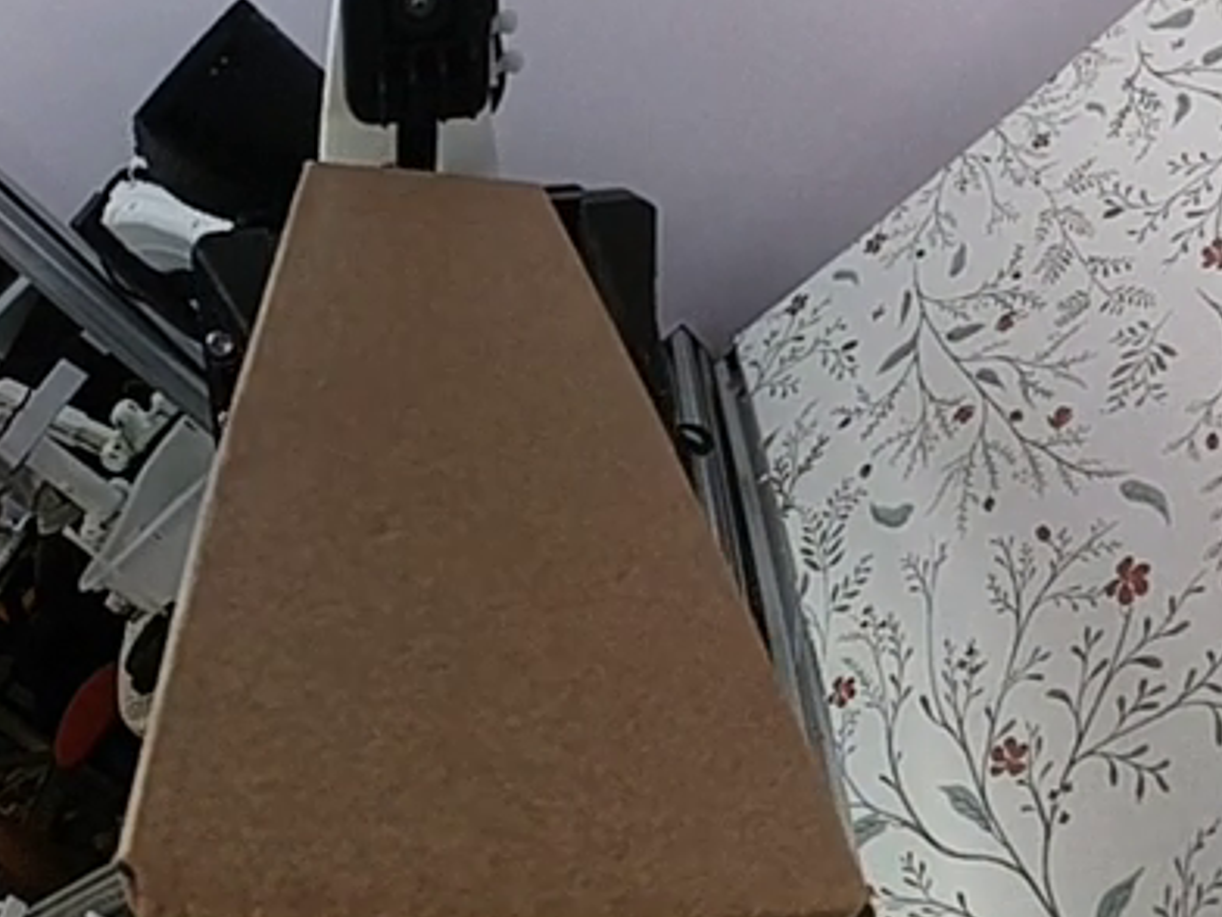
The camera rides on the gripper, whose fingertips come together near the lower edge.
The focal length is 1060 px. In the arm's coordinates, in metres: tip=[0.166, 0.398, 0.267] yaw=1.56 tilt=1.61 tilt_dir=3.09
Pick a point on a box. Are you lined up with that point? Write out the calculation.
Box: at (484, 815)
Going straight down, the gripper lands at: (484, 881)
Gap right in the picture ~ 0.020 m
Gap up in the picture ~ -0.018 m, after correcting for the viewing angle (in raw pixels, the point is above the landing spot)
Picture right, in the arm's axes = (cos(yaw), sin(yaw)) = (cos(1.56), sin(1.56)) = (0.011, 1.000)
Picture up, in the arm's axes = (-sin(yaw), cos(yaw)) = (-1.000, 0.011)
Move = gap right * picture right + gap up * picture up = 0.020 * (0.011, 1.000) + (-0.018) * (-1.000, 0.011) = (0.018, 0.020) m
Target = tip + move = (0.166, 0.398) + (0.018, 0.020) = (0.184, 0.418) m
Distance to move = sqrt(0.018**2 + 0.020**2) = 0.027 m
Lined up (within 0.02 m)? 0.027 >= 0.02, so no
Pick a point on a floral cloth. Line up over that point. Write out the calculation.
Floral cloth: at (1114, 419)
Going straight down, the gripper lands at: (484, 881)
Gap right in the picture ~ 0.122 m
Gap up in the picture ~ 0.275 m
Picture right, in the arm's axes = (cos(yaw), sin(yaw)) = (cos(1.56), sin(1.56)) = (0.011, 1.000)
Picture up, in the arm's axes = (-sin(yaw), cos(yaw)) = (-1.000, 0.011)
Move = gap right * picture right + gap up * picture up = 0.122 * (0.011, 1.000) + 0.275 * (-1.000, 0.011) = (-0.274, 0.125) m
Target = tip + move = (0.166, 0.398) + (-0.274, 0.125) = (-0.108, 0.523) m
Distance to move = sqrt((-0.274)**2 + 0.125**2) = 0.301 m
Lined up already (within 0.02 m)? 0.301 >= 0.02, so no
